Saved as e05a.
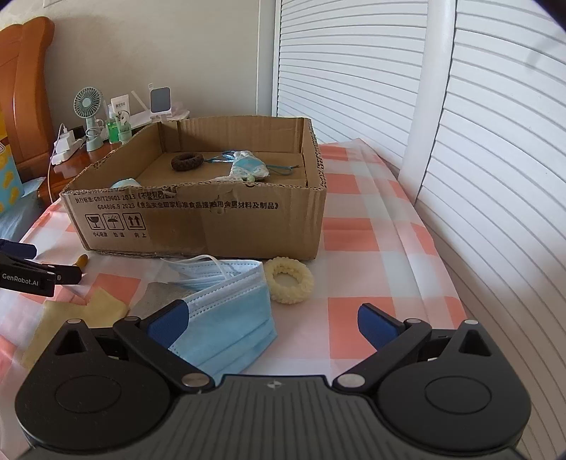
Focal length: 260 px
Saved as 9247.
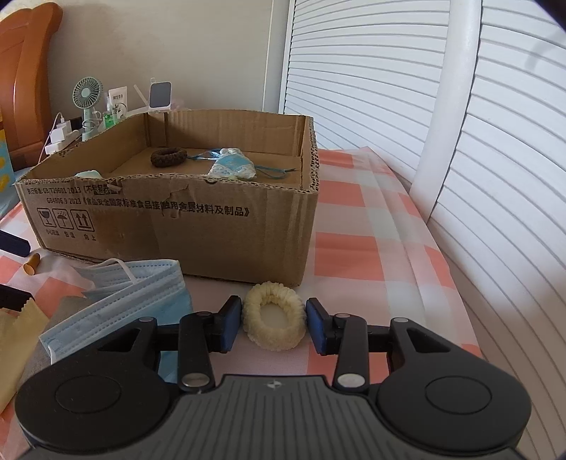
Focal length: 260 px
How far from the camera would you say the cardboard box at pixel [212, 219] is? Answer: 148 mm.
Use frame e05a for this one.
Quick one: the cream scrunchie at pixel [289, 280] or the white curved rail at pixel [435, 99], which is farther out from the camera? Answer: The white curved rail.
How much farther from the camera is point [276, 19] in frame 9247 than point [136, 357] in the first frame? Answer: 635 mm.
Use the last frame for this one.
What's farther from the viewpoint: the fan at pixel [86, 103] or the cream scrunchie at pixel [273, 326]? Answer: The fan.
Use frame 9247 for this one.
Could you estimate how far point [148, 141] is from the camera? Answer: 356 mm.
